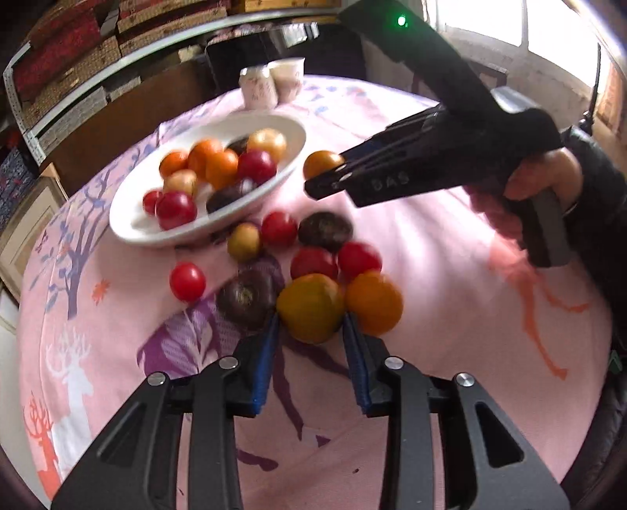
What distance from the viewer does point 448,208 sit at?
0.639 ft

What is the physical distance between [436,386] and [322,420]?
7.9 centimetres

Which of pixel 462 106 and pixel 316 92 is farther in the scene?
pixel 316 92

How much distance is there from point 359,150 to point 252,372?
0.181 metres

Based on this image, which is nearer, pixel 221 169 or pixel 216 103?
pixel 221 169

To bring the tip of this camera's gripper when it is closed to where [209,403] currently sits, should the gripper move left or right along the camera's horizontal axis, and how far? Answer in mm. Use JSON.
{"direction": "left", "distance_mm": 29}

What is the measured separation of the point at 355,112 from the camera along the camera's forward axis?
332 millimetres

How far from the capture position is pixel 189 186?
0.212 metres

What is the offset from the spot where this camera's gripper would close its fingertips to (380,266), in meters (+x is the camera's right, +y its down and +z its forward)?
(0.045, -0.030, 0.019)

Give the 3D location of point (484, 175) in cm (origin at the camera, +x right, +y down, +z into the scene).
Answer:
(7.8, -3.7, 8.3)

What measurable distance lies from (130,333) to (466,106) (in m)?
0.270

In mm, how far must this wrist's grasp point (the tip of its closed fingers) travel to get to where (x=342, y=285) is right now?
36

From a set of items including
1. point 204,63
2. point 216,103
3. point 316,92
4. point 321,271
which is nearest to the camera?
point 321,271

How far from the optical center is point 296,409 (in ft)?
0.397

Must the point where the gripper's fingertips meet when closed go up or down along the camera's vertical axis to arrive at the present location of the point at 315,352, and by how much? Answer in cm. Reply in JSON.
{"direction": "down", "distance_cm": 2.3}

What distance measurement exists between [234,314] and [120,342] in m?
0.127

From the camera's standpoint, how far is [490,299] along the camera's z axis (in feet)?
0.453

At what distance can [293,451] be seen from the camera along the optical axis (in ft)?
0.343

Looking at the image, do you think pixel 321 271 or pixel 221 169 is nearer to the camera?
pixel 321 271

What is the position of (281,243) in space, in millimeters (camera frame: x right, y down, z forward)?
(-21, -11, 179)

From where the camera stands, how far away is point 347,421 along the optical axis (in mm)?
113

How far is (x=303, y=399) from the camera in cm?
12.4

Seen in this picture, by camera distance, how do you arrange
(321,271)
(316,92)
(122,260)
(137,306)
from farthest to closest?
(316,92), (122,260), (137,306), (321,271)

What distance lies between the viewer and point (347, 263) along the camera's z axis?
0.150m

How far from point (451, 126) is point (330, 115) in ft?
0.997

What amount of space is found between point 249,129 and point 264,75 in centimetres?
14.6

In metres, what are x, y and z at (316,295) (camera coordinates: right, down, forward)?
(0.003, 0.017, 0.112)
